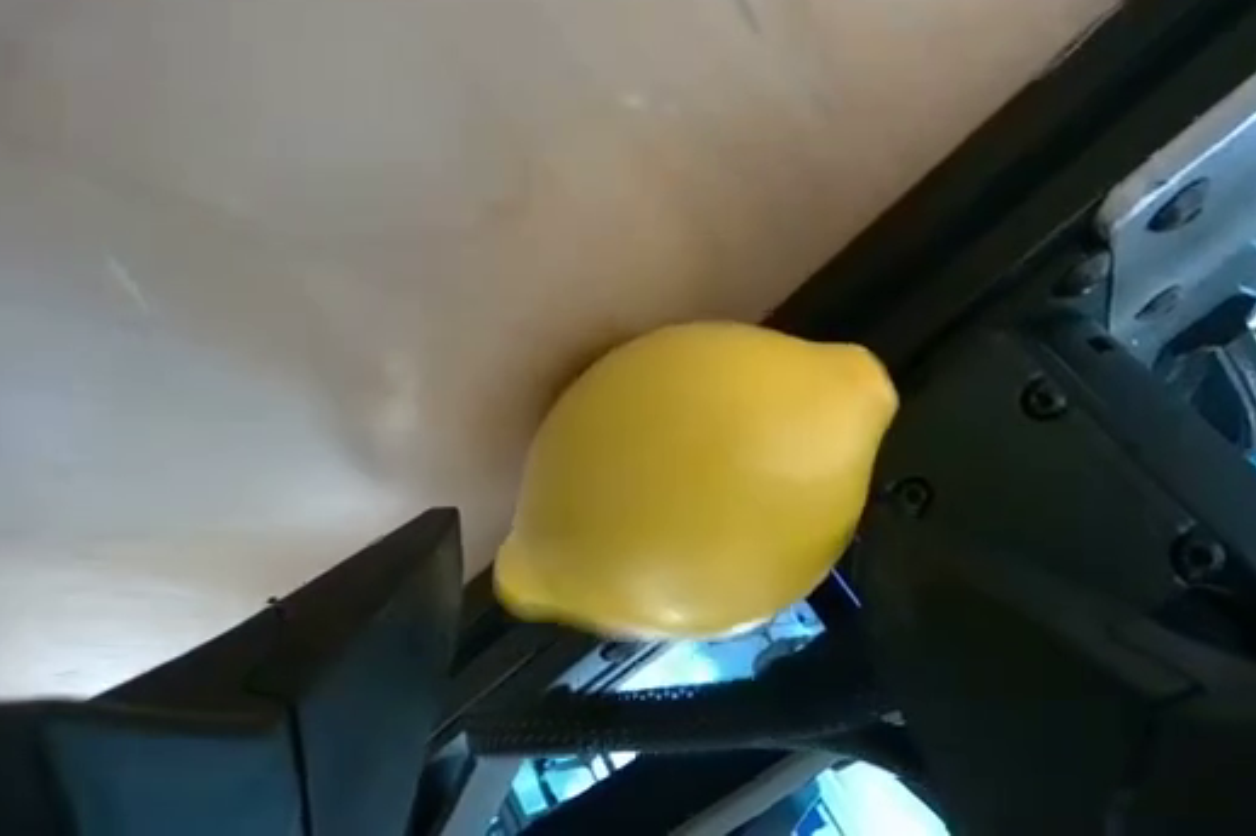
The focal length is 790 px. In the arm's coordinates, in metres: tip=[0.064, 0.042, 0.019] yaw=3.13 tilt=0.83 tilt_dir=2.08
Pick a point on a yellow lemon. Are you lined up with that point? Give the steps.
Yellow lemon: pixel (699, 478)
Spot straight below the gripper: (657, 536)
Offset right in the picture ≈ 0.008 m
Offset up in the picture ≈ 0.007 m
Picture right, in the arm's axes = (cos(yaw), sin(yaw)) = (cos(3.13), sin(3.13)) = (-1.000, 0.012)
Picture up, in the arm's axes = (-sin(yaw), cos(yaw)) = (-0.012, -1.000)
Move = offset right × picture right + offset up × picture up = 0.008 × (-1.000, 0.012) + 0.007 × (-0.012, -1.000) = (-0.008, -0.007) m
Goal = tip + move = (0.064, 0.042) + (-0.008, -0.007) = (0.056, 0.035) m
Length of the move = √((-0.008)² + (-0.007)²) = 0.011 m
Lined up (within 0.02 m)? 0.011 < 0.02, so yes
